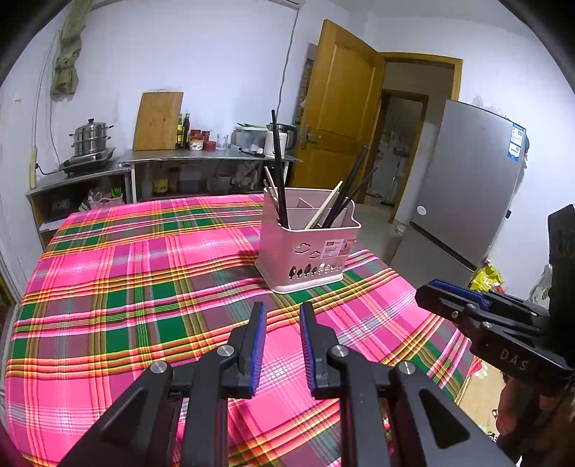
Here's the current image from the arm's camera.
**Which of the surface at [122, 148] and the surface at [99, 211] is the camera farther from?**
the surface at [122, 148]

**How far into the scene is the surface at [403, 167], counting from the camera? Round it. Say it as you would aloud.**
three hundred fifty-two centimetres

**I'd like the distance from the camera to the surface at [367, 239]. Round it. Say it as you would aloud.**
two hundred thirty-one centimetres

**Say how far the surface at [99, 211] is from the surface at [375, 106]. Round it. Say it as you would aloud.**
two hundred twenty-two centimetres

**Which one is closer to the lens, the surface at [442, 259] or the surface at [144, 218], in this image?**
the surface at [144, 218]

**Give an estimate of the distance between the surface at [442, 259] and the surface at [144, 218]. Round it. Say it as you would aloud.**
one hundred twenty-eight centimetres

